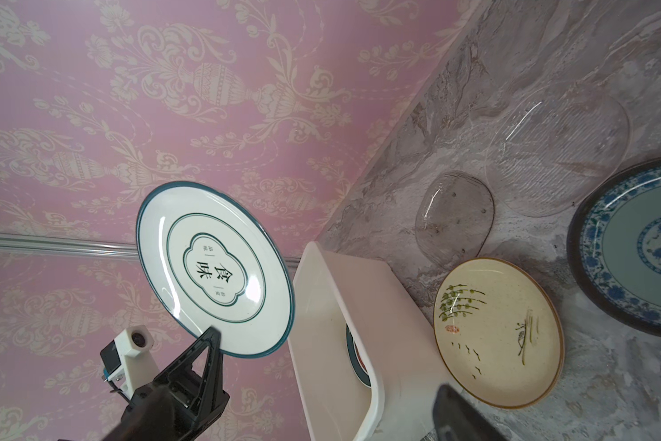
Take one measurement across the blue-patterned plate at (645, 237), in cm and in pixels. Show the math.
Actual span: about 14.7 cm
Edge pixels: (645, 163), (645, 331)
Span in pixels = 331 - 163 = 168 px
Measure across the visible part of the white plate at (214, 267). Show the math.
Actual span: about 18.0 cm
Edge pixels: (155, 189), (275, 350)
Span in pixels = sqrt((275 - 155)^2 + (350 - 189)^2) = 201 px
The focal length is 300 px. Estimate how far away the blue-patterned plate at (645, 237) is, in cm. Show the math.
Depth = focal length * actual span / span in pixels = 300 * 14.7 / 168 = 26.2 cm
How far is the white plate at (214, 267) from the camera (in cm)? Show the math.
Depth = focal length * actual span / span in pixels = 300 * 18.0 / 201 = 26.9 cm
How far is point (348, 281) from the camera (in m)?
0.523
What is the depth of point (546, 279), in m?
0.366
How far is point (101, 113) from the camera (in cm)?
59.0
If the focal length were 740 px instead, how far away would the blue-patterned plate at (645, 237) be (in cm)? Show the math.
Depth = focal length * actual span / span in pixels = 740 * 14.7 / 168 = 64.8 cm
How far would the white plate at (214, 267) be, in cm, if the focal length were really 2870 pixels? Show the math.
Depth = focal length * actual span / span in pixels = 2870 * 18.0 / 201 = 257.0 cm
